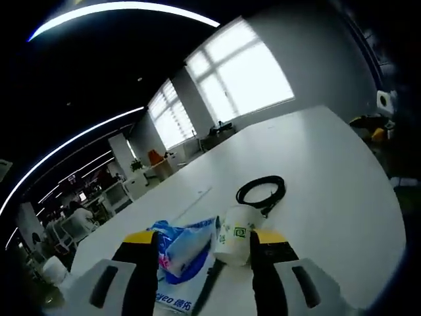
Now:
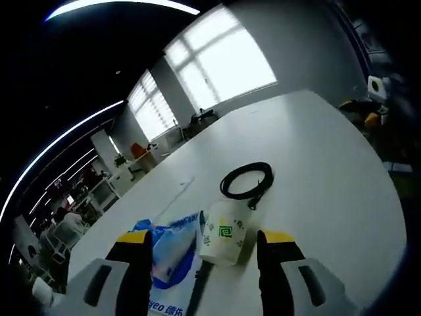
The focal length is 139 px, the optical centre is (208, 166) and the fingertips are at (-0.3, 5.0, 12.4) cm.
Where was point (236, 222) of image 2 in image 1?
[249, 224]
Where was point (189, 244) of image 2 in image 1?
[204, 245]
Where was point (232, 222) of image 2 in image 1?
[246, 225]
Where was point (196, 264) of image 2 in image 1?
[209, 262]
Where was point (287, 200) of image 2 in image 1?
[296, 210]
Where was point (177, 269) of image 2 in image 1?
[191, 266]
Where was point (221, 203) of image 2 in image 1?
[237, 209]
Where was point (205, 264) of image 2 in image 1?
[217, 262]
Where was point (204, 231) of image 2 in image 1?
[220, 232]
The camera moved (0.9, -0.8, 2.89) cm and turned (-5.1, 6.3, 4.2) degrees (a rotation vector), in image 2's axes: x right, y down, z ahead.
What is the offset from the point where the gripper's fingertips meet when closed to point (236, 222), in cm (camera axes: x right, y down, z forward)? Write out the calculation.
Same point in image 1: (249, 224)
Lens distortion: too large to triangulate
Depth ~ 17.3 cm
Right of the camera ~ 3.7 cm
Down from the camera ~ 7.4 cm
Offset = (right, down, depth) - fingertips = (3.7, 7.4, 17.3) - (-0.3, 5.0, 12.4) = (4.0, 2.4, 4.9) cm
Is that point where the fingertips would close? no
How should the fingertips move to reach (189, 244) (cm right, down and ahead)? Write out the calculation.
Same point in image 1: (204, 245)
Lens distortion: large, but it has little effect on this depth
Corrected for the turn = (204, 245) rotated by (5.1, -6.3, -4.2) degrees = (194, 230)
Disparity in y = 230 - 244 = -14 px
Pixels from centre = 230 - 166 = 64 px
Depth = (focal length * move down - pixels from centre * move ahead) / disparity = (139 * (-0.8) - 64 * 2.89) / (-14) = (-111.2 - 184.96) / (-14) = -296.16 / (-14) = 21.2 cm
Right of the camera ~ -3.2 cm
Down from the camera ~ 13.5 cm
Offset = (right, down, depth) - fingertips = (-3.2, 13.5, 21.2) - (-0.3, 5.0, 12.4) = (-2.9, 8.5, 8.8) cm
Is that point where the fingertips would close? no
